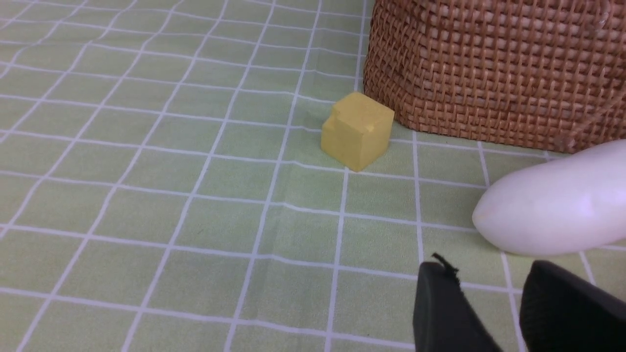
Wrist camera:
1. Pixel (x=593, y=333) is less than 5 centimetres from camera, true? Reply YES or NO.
NO
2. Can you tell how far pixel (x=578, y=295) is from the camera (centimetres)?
9.7
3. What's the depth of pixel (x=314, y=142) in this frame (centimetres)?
31.8
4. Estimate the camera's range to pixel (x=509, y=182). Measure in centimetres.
24.5
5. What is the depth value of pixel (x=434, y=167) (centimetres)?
30.6
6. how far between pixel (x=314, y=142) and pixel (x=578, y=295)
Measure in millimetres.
235
